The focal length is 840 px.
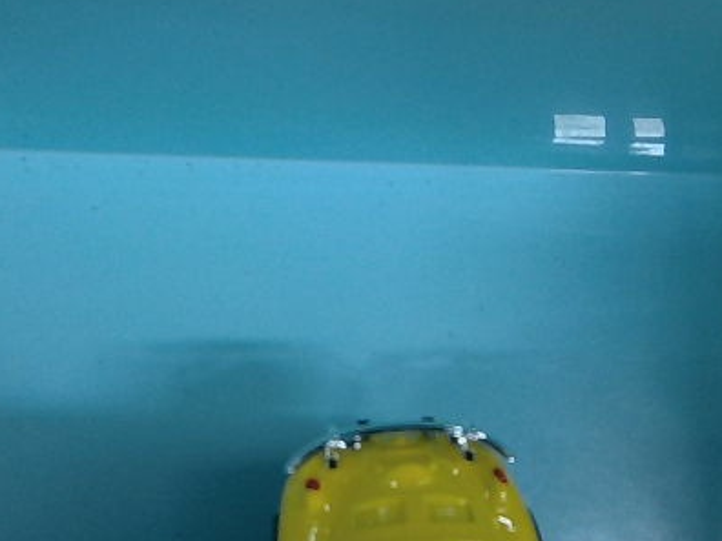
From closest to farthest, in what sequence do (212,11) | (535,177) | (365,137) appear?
(212,11) < (365,137) < (535,177)

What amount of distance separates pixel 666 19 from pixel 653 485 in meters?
0.118

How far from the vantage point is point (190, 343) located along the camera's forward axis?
0.187m

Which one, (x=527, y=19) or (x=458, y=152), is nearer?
(x=527, y=19)

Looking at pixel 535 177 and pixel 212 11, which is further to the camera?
pixel 535 177

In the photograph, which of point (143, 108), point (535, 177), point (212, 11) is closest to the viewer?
point (212, 11)

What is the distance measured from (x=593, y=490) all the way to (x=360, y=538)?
9.2 centimetres

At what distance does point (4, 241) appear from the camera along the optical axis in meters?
0.181

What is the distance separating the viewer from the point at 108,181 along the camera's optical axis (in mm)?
186

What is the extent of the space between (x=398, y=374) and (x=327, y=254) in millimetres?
32

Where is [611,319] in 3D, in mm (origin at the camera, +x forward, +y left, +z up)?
(204, -59, -12)

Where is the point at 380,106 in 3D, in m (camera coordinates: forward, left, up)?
(0.165, -0.004, 0.032)

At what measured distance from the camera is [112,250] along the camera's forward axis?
18.5cm

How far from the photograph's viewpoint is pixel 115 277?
0.185 metres

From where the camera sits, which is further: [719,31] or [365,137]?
[365,137]

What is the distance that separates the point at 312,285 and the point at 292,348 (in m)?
0.015

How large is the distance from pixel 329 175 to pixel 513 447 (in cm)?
7.5

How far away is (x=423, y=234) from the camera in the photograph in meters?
0.197

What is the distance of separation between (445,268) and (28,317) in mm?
94

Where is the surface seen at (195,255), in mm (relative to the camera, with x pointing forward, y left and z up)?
(188, 37, 3)

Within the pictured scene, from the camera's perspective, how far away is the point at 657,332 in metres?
0.206

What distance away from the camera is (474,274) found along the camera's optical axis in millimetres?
199

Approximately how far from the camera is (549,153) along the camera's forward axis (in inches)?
7.71
